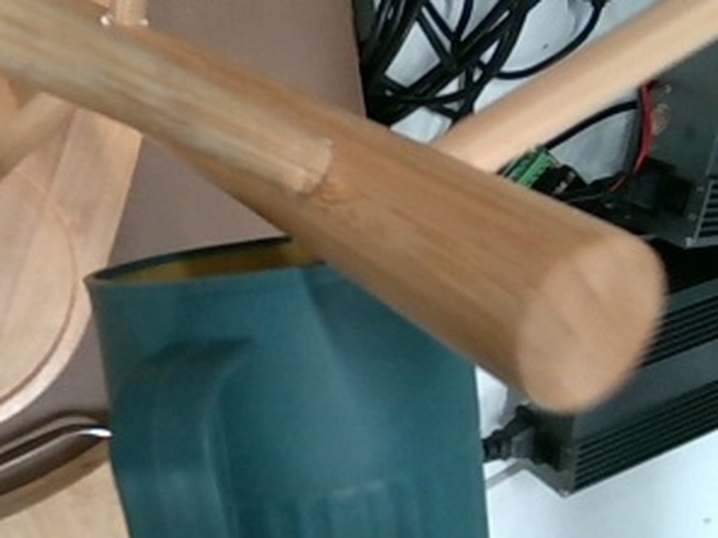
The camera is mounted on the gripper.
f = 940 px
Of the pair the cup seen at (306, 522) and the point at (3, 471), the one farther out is the point at (3, 471).
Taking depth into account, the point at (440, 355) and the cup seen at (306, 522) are 39 millimetres apart.
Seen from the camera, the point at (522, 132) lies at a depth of 150 millimetres.
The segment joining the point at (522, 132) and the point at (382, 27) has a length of 266 millimetres.
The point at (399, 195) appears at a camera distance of 134 millimetres.
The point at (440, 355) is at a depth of 177 millimetres.
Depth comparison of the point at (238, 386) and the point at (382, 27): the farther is the point at (382, 27).
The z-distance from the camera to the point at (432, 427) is 175 millimetres.
